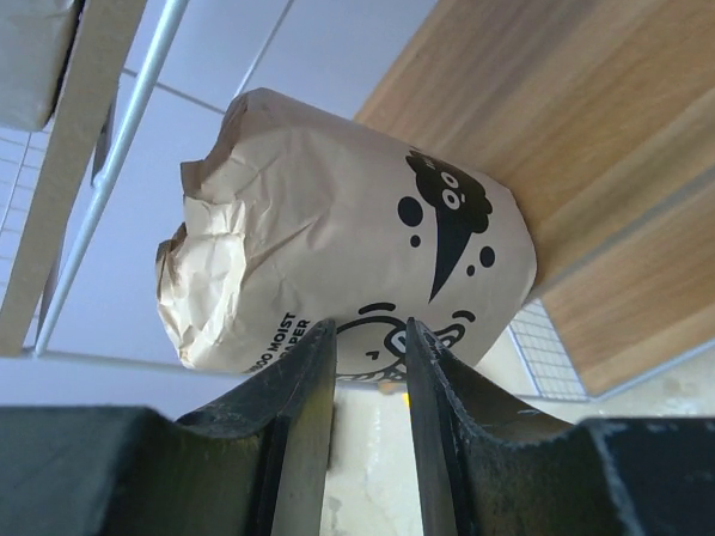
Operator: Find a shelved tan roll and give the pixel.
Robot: x=341, y=254
